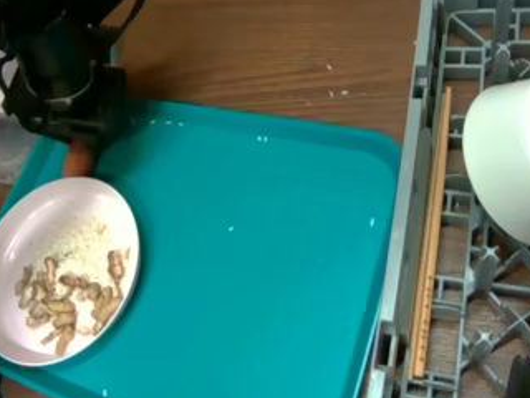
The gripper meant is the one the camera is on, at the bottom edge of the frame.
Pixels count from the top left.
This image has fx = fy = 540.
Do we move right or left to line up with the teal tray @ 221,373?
Left.
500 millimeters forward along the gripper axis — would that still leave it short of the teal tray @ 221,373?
Nope.
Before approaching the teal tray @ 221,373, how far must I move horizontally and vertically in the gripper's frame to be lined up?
30 millimeters left, 257 millimeters down.
